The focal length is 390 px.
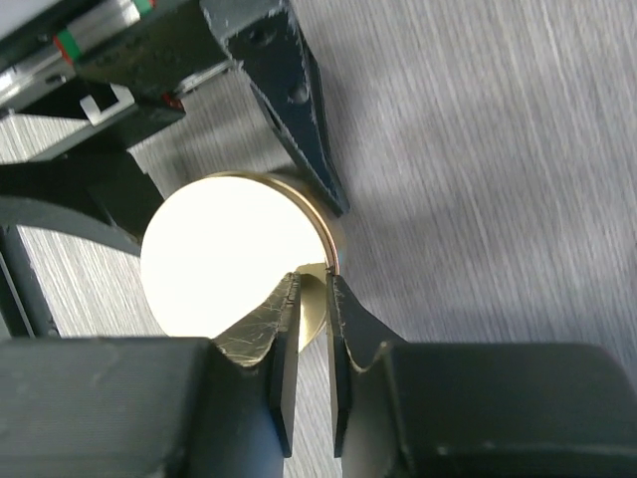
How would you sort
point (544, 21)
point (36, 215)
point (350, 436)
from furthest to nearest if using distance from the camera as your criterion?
point (544, 21), point (36, 215), point (350, 436)

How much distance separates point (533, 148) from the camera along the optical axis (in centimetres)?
18.3

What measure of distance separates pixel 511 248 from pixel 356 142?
0.09 metres

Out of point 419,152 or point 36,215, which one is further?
point 419,152

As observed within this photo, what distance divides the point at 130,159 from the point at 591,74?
223 mm

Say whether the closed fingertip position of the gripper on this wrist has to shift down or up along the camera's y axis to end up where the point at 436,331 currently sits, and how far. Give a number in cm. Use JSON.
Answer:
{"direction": "down", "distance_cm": 3.2}

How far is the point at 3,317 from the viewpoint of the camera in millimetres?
278

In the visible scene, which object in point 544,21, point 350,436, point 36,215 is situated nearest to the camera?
point 350,436

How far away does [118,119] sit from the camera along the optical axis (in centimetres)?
15.4

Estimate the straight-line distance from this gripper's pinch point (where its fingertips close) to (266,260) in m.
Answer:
0.02

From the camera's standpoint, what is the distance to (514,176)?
0.613ft

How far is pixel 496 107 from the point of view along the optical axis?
0.601 ft

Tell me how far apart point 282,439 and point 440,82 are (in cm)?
17.0

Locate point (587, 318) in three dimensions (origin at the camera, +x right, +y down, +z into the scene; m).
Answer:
(0.132, 0.039, 0.191)

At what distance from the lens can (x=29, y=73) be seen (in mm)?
109

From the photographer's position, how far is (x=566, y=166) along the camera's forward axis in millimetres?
181

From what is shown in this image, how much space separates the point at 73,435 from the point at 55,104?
0.511 ft

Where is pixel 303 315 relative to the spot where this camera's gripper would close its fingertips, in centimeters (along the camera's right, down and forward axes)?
(-0.4, 1.2, 0.2)

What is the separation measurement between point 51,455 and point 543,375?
39 millimetres

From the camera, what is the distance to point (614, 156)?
0.18 metres

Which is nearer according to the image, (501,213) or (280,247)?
(280,247)

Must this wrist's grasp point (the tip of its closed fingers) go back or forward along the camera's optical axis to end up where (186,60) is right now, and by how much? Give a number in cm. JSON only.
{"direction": "back", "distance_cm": 1.9}

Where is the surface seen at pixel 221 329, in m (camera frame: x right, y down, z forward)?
(-0.040, 0.037, 0.160)

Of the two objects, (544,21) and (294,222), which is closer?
(294,222)

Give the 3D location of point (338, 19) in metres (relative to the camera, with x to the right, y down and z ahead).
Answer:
(0.009, -0.108, 0.192)

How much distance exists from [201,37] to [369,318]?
98mm

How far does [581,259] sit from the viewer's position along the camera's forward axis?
18.7 centimetres
